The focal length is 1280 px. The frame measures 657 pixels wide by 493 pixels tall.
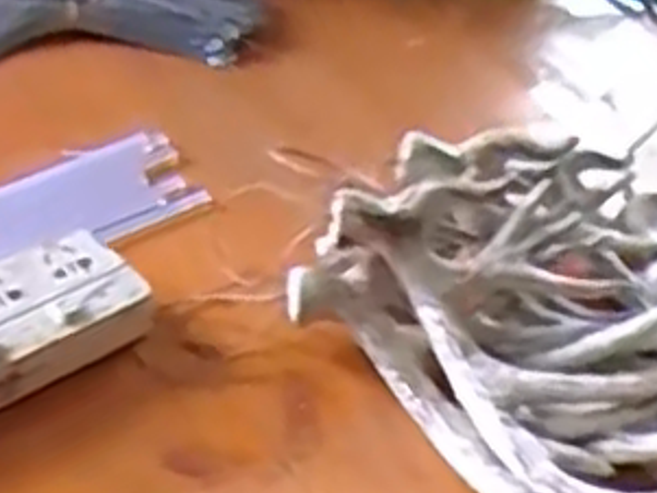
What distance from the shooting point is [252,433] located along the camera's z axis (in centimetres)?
63.7

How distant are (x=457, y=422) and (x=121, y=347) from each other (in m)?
0.181

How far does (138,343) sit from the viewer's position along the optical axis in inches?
26.69

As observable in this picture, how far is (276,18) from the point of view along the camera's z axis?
0.964 metres

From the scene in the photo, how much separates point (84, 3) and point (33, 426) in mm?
405

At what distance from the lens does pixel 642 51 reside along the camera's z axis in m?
1.036

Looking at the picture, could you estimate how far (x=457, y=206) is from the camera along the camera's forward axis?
70.4 centimetres

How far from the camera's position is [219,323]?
69.7 cm

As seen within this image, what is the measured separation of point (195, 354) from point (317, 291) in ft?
0.242

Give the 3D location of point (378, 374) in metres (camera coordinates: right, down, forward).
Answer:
(0.027, 0.068, 0.681)

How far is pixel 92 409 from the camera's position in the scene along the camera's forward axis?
64.7 cm

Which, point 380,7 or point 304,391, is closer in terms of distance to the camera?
point 304,391

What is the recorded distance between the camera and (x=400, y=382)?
2.199 feet

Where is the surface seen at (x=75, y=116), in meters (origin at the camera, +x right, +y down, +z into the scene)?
(-0.172, -0.088, 0.869)

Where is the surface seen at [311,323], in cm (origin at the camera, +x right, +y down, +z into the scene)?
(-0.9, 4.2, 68.8)

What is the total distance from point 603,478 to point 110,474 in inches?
9.24

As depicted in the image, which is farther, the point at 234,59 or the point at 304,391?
the point at 234,59

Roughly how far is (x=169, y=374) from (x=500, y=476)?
18.2 centimetres

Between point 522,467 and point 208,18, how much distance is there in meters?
0.481

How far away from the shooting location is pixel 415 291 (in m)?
0.678
